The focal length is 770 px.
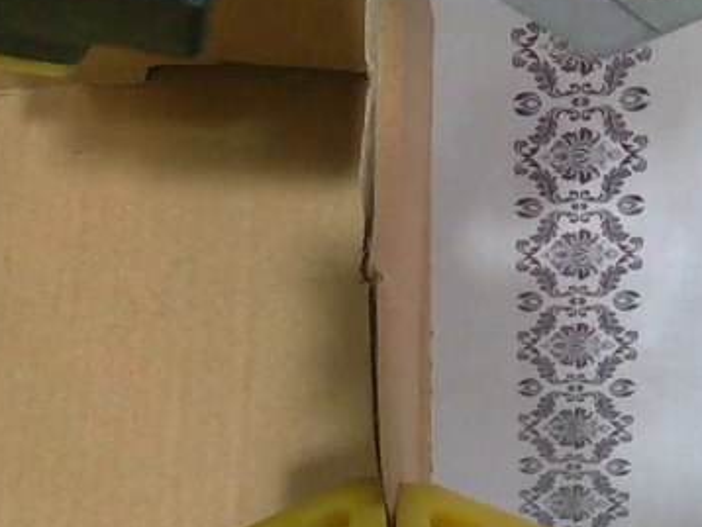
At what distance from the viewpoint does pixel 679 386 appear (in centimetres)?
45.9

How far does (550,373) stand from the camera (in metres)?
0.471

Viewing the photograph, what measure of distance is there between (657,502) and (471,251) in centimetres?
21.3

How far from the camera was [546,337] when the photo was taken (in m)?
0.461

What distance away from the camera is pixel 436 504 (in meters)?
0.084

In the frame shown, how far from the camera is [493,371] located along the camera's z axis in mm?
477

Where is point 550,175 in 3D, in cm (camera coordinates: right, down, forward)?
(10.9, -4.9, 41.8)

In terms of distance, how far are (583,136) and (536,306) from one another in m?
0.106

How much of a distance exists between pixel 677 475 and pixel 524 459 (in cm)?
9.6

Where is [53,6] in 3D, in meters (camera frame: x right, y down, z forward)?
(-0.024, -0.021, 0.062)

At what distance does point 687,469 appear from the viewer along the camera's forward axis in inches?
18.99

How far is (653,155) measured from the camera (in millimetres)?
404

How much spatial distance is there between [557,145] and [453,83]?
0.216ft

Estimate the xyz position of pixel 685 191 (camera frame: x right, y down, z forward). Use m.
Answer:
(0.181, -0.039, 0.409)

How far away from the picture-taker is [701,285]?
43.0cm

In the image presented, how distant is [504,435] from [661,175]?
19.4 cm

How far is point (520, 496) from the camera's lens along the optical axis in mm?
514
